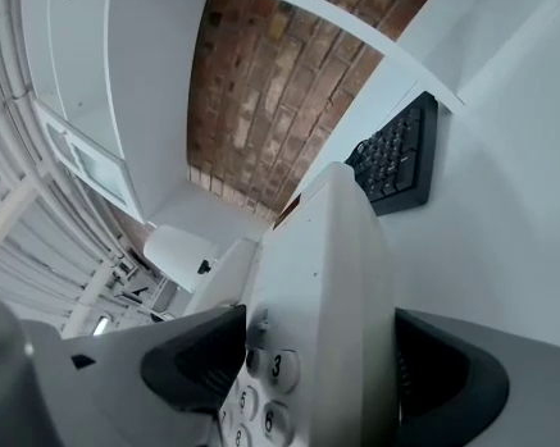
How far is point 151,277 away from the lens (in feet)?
12.11

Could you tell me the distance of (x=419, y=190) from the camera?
13.5 cm

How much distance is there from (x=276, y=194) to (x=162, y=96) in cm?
51.9

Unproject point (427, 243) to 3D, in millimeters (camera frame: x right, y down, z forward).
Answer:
(118, 18, 129)

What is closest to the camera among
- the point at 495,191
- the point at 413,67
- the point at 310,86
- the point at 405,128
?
the point at 495,191

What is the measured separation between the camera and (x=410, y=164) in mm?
145

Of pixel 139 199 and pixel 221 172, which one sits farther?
pixel 221 172

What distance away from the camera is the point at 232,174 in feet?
2.65

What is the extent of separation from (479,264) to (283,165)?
25.59 inches

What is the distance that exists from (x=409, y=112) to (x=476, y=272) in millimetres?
186

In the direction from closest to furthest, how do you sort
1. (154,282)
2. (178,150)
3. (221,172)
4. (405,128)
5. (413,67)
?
(413,67), (405,128), (178,150), (221,172), (154,282)

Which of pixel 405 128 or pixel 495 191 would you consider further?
pixel 405 128

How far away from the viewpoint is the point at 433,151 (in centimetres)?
14.1

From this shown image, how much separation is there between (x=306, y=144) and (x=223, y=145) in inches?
12.73

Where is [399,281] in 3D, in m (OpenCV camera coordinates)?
(0.103, 0.052, 0.147)

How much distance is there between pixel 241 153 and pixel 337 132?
1.279 feet

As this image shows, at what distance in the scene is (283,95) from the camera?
0.49 meters

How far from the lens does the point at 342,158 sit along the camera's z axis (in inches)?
15.52

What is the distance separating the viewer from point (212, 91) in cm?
54.8

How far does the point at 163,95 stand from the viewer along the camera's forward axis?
0.43 m

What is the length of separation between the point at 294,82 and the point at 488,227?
1.763 feet

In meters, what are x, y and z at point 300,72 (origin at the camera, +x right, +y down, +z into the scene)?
(0.038, -0.387, 0.422)

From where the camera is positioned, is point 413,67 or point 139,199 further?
point 139,199
